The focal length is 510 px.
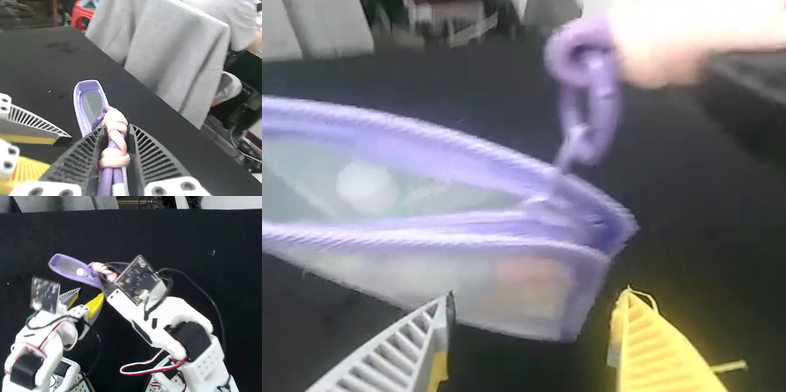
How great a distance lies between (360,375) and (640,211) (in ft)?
1.230

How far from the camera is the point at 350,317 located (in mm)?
359

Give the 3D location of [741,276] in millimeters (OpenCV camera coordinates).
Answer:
(167, 62, 392)

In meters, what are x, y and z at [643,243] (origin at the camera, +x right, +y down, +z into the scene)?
(0.098, 0.039, 0.418)

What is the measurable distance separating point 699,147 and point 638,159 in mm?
68

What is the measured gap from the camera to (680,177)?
0.482 meters

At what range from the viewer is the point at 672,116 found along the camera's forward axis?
560 mm

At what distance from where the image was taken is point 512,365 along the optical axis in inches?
13.11

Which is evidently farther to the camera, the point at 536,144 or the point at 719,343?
the point at 536,144

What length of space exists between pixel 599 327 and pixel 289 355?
211 mm

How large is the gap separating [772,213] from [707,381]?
390mm

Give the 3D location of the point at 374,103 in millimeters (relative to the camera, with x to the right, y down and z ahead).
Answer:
(-159, -98, 551)

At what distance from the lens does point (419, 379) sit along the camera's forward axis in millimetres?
99

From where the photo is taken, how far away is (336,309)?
364 millimetres

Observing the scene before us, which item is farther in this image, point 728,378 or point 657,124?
point 657,124

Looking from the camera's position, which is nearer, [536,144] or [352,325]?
[352,325]

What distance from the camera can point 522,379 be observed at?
327 mm

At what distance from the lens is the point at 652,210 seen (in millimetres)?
447

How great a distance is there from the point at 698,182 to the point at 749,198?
0.046 metres

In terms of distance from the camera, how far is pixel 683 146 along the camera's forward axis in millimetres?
520

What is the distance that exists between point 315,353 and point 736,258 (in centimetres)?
32.2
